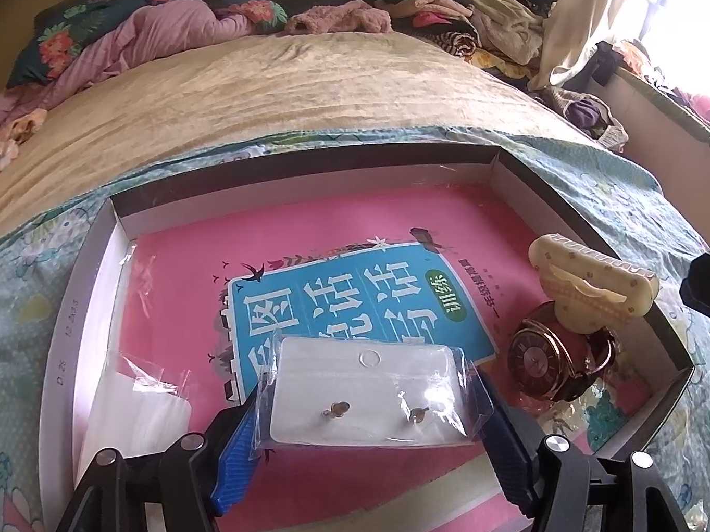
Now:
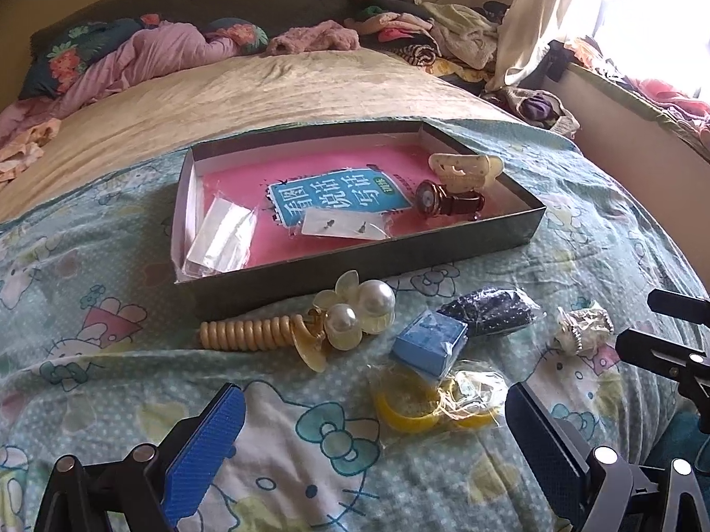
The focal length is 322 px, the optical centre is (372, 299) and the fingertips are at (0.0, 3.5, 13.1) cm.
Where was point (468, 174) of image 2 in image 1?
[603, 300]
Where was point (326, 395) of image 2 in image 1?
out of view
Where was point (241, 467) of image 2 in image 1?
out of view
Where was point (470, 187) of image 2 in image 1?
[601, 325]
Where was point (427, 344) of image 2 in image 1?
out of view
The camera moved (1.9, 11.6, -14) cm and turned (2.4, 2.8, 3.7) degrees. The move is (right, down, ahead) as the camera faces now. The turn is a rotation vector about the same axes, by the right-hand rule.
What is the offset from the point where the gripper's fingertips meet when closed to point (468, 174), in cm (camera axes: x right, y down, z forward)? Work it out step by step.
Match in image 1: (603, 300)
Lens distortion: too large to triangulate
Depth by eye ≈ 27.1 cm
Right of the camera ≈ 8.8 cm
Down from the camera ≈ -11.6 cm
From the fingertips = (right, down, depth) − fingertips = (8.8, -11.6, 27.1) − (0.0, 3.5, 13.1) = (8.8, -15.1, 14.0) cm
Would the fingertips close on that exact spot? no
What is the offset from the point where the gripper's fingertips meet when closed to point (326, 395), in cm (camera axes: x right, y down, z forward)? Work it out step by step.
Match in image 1: out of view, so can't triangulate
Depth by eye ≈ 16.7 cm
Right of the camera ≈ -2.5 cm
Down from the camera ≈ 5.2 cm
From the fingertips = (right, down, depth) − fingertips = (-2.5, 5.2, 16.7) − (0.0, 3.5, 13.1) = (-2.5, 1.7, 3.6) cm
Would the fingertips close on that exact spot? no
